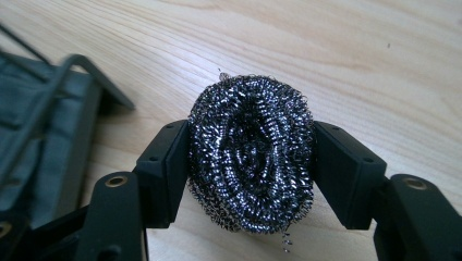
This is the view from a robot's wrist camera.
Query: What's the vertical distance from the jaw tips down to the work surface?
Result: The drop is 2.7 centimetres.
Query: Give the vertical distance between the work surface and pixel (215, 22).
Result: It's 0.0 centimetres up.
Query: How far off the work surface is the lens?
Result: It's 13.7 centimetres up.
